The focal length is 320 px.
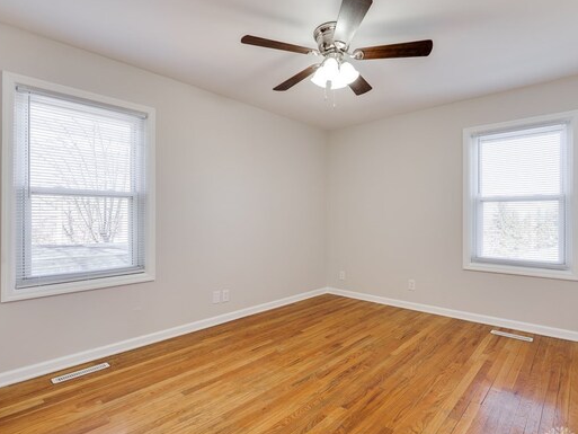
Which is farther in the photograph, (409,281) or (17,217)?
(409,281)

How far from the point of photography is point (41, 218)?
2.65 m

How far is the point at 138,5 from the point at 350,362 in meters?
3.07

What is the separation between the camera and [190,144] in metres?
3.52

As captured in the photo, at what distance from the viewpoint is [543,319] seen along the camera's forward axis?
3.17 m

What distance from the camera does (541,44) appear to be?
2.46 metres

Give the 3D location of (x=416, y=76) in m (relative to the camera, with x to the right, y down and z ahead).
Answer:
(1.24, -1.37, 3.06)

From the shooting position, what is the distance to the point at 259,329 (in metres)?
3.51

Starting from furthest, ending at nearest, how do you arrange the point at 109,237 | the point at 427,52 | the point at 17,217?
the point at 109,237, the point at 17,217, the point at 427,52

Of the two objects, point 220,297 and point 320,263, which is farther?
point 320,263

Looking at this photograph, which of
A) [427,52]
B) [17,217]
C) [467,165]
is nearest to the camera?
[427,52]

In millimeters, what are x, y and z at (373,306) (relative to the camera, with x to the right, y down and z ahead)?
(1162, 1215, 4347)

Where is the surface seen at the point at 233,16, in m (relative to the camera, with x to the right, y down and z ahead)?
(-0.38, -1.39, 2.27)

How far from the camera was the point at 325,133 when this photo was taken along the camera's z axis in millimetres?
5167

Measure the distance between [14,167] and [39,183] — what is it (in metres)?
0.19

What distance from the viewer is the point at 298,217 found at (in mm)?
4738

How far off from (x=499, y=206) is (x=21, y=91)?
459cm

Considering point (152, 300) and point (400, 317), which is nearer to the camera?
point (152, 300)

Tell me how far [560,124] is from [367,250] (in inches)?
104

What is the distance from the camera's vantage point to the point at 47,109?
2684 mm

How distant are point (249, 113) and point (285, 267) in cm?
211

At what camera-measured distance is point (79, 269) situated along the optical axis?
2.86m

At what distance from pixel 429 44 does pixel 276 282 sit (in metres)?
3.33
